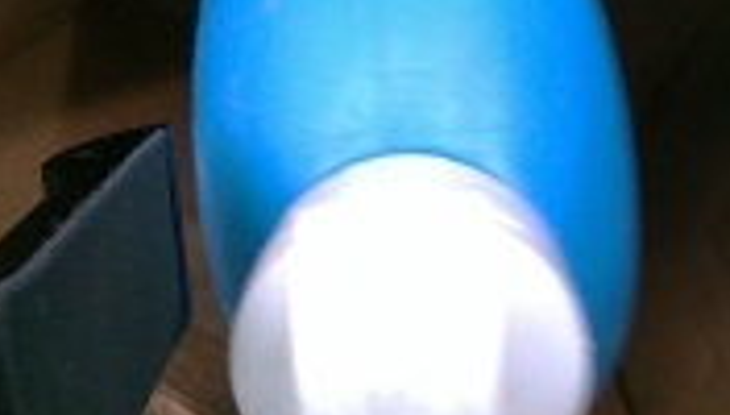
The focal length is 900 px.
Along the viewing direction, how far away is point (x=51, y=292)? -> 2.9 in
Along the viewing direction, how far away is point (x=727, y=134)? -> 8.1 in
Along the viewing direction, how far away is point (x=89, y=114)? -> 7.6 in
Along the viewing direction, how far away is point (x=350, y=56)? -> 4.4 in
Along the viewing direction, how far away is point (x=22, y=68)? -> 7.7 in
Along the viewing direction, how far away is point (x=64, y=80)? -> 7.9 in
